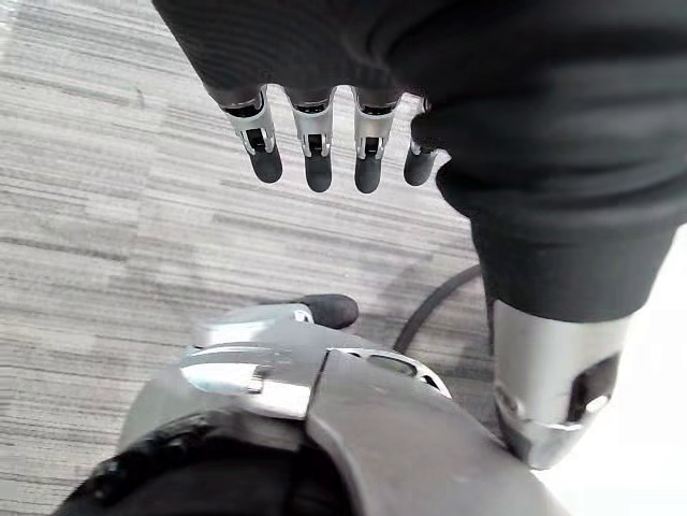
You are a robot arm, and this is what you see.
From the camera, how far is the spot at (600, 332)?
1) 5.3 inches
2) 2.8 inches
2)
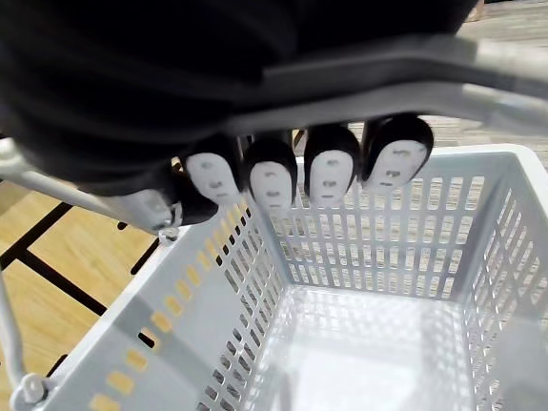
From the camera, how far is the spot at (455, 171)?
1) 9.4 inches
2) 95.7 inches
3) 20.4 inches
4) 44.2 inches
1)
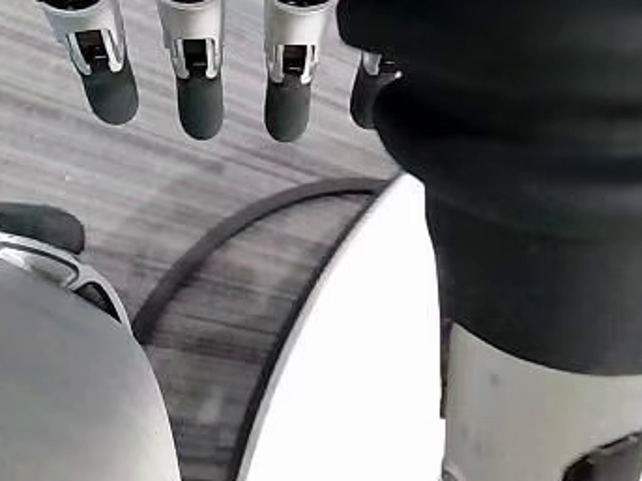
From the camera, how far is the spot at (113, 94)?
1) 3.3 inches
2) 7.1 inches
2)
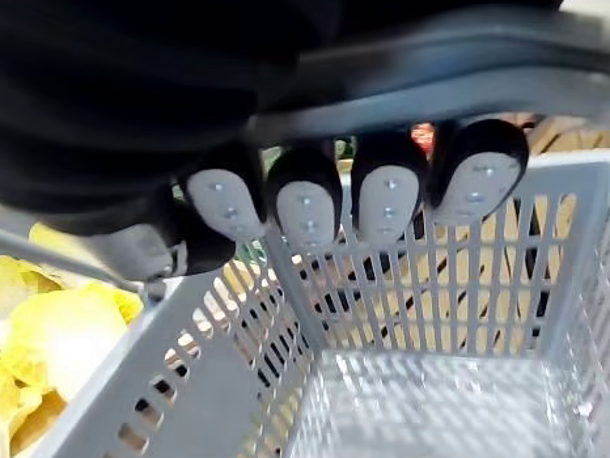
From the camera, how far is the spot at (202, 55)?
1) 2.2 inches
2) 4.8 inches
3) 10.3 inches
1)
